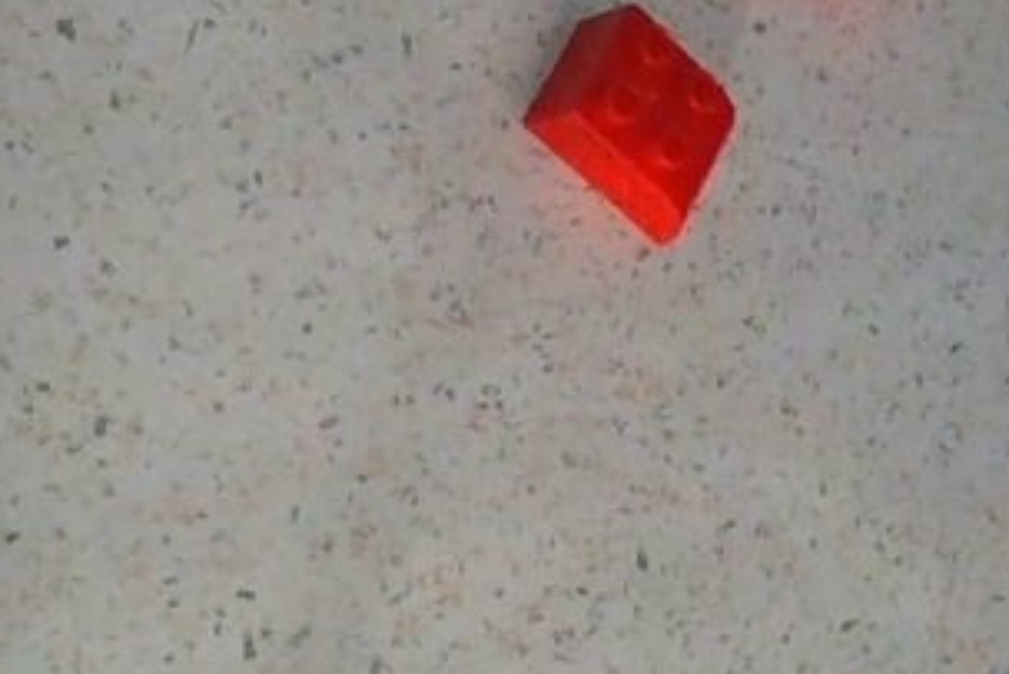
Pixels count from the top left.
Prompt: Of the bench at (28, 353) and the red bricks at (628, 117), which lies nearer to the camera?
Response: bench

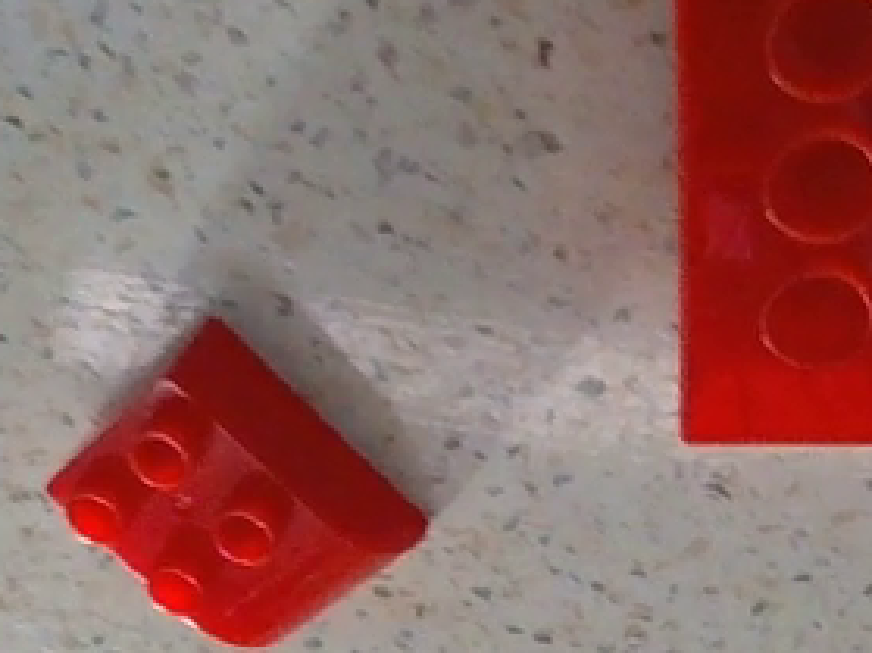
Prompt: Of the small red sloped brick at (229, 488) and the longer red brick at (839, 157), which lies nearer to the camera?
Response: longer red brick

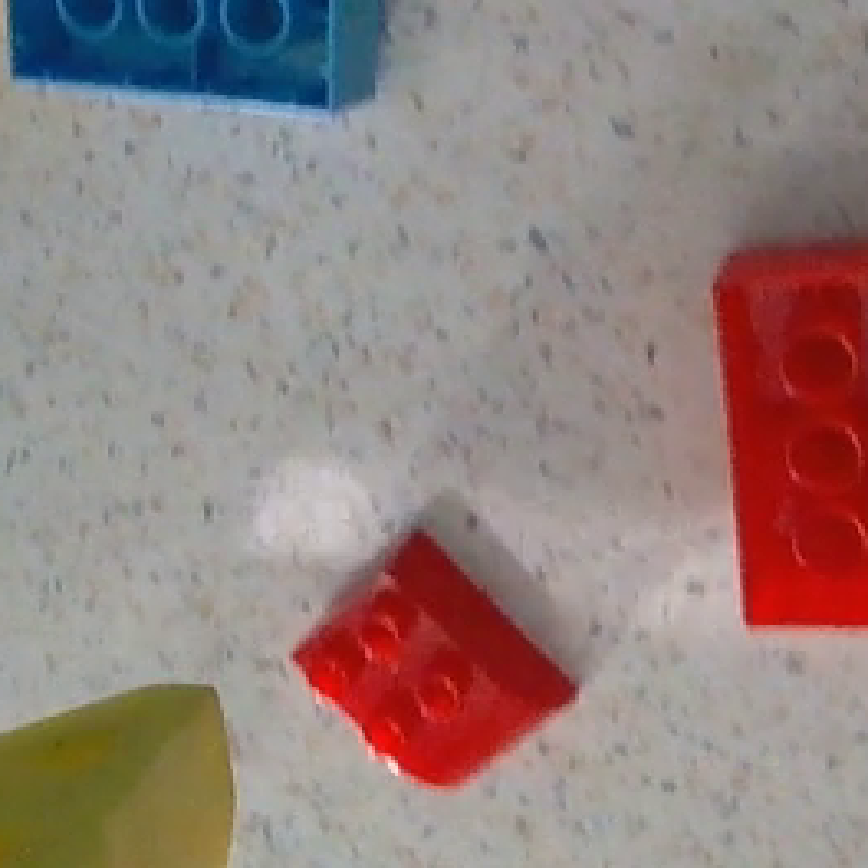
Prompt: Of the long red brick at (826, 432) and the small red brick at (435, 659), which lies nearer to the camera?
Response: long red brick

